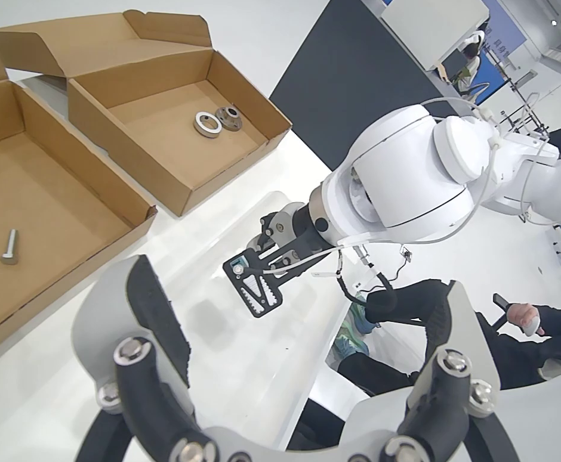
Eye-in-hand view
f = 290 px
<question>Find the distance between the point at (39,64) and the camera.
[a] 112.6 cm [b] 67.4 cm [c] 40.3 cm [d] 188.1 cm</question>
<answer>c</answer>
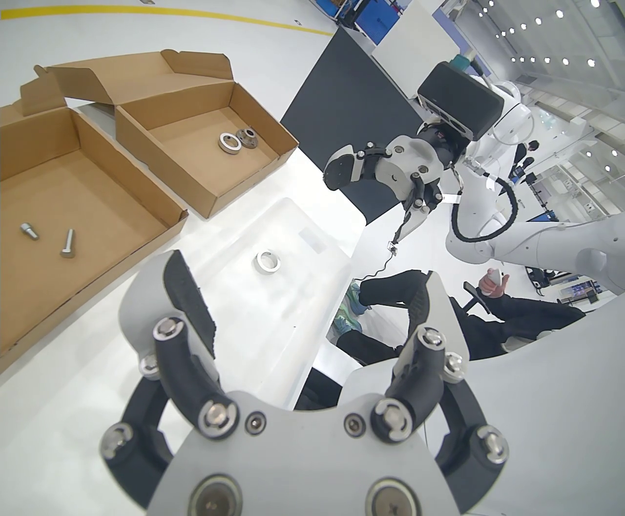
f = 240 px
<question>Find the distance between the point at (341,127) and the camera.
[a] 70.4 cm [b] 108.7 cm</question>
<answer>b</answer>
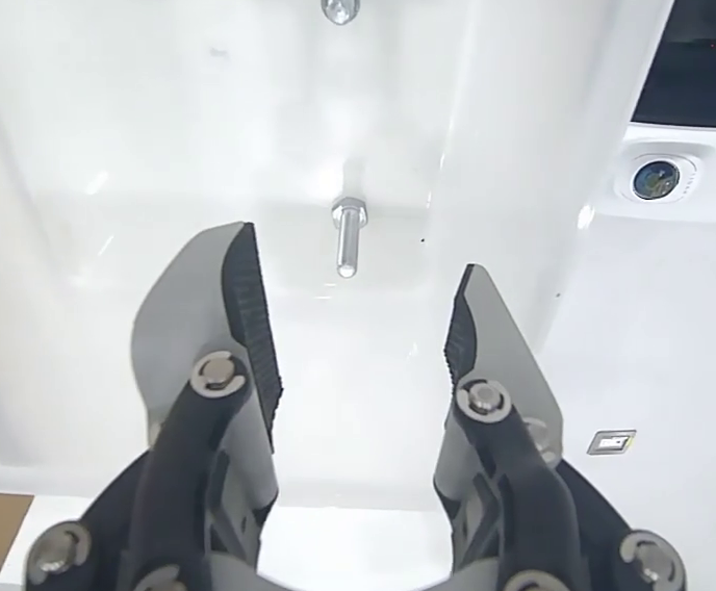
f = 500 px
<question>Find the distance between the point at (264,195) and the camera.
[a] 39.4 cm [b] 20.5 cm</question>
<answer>b</answer>
